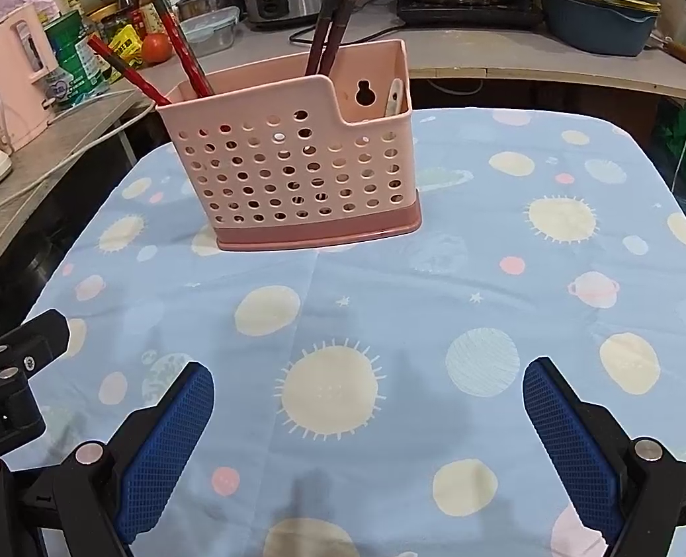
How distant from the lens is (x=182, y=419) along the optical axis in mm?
91

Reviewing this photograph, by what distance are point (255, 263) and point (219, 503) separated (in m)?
0.20

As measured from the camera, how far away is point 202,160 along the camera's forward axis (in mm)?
297

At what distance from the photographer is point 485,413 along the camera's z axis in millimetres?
224

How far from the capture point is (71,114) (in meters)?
0.60

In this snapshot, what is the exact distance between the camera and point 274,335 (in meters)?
0.29

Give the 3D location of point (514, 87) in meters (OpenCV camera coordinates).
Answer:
(0.262, -0.293, 0.542)

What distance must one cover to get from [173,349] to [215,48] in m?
0.68

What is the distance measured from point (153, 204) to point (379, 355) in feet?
1.11

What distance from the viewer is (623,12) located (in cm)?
43.2

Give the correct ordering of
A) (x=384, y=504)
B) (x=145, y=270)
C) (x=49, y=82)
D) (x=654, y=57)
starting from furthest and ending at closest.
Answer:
(x=49, y=82), (x=654, y=57), (x=145, y=270), (x=384, y=504)

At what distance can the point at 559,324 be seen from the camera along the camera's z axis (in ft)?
0.82

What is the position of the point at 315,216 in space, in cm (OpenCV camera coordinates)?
(-2.3, -5.0, 32.8)

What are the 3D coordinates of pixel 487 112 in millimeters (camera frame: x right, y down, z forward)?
(180, -207, 461)

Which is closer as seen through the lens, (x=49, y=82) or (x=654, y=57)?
(x=654, y=57)

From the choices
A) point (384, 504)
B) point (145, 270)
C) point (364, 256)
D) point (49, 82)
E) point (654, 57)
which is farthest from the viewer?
point (49, 82)

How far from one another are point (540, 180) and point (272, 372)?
0.30 metres

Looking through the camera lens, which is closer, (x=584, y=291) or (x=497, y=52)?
(x=584, y=291)

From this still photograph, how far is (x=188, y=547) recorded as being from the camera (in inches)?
7.72

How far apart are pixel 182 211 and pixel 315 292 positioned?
21.0 centimetres

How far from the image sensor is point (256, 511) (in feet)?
0.69

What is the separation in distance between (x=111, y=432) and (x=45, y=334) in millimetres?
160

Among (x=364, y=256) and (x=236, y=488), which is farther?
(x=364, y=256)
